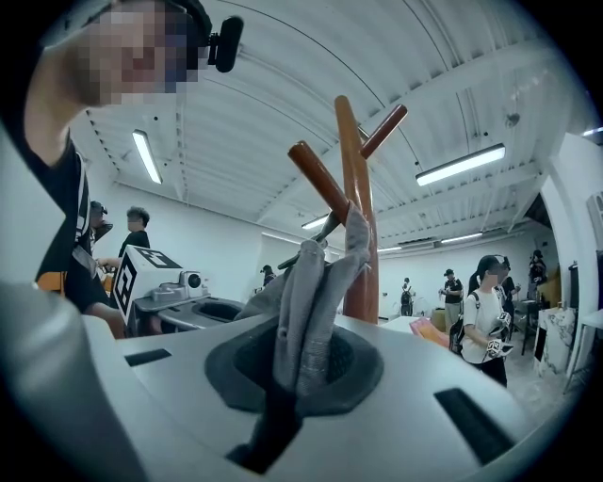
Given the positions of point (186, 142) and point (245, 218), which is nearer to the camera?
point (186, 142)

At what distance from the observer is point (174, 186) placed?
2172 mm

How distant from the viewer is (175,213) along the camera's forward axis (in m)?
2.645

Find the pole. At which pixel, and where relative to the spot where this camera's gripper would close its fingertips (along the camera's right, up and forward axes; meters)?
[361, 287], offset (0.065, 0.006, 0.019)

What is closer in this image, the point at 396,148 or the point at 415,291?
the point at 396,148

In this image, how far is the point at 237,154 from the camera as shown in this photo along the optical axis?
177.6cm

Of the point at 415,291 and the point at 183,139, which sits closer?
the point at 183,139

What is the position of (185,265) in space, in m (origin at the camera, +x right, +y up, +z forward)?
(-2.555, -0.581, 2.624)

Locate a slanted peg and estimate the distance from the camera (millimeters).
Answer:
(320,179), 110 millimeters

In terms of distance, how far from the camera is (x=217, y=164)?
1.940m

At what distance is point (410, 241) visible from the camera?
3897mm

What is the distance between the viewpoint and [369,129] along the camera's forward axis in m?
1.126

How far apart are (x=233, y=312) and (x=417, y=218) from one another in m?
3.975

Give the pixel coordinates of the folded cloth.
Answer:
(311, 301)

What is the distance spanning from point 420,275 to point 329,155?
4622 mm

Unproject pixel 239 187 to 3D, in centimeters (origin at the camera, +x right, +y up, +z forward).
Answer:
(-117.4, 98.7, 254.4)

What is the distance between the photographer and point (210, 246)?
9.961 feet

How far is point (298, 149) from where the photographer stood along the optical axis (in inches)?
3.86

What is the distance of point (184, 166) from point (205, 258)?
200.7cm

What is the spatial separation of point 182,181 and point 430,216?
5.395 metres
